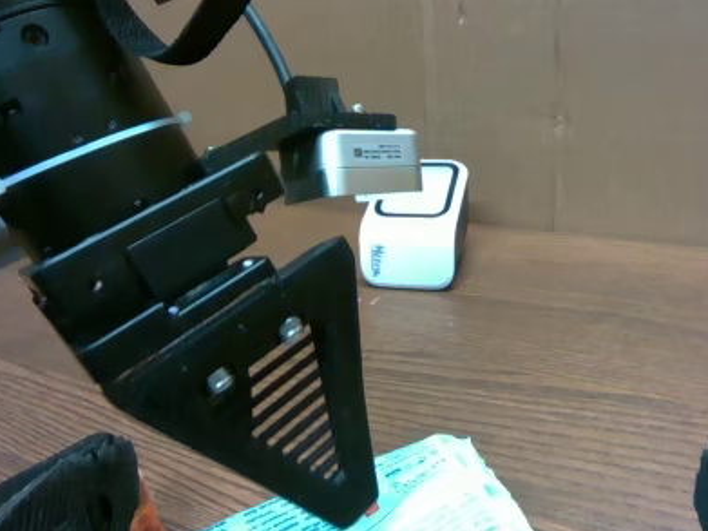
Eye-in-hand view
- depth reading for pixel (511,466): 336 millimetres
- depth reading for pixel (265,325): 161 millimetres
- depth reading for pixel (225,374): 157 millimetres
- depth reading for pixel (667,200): 550 millimetres
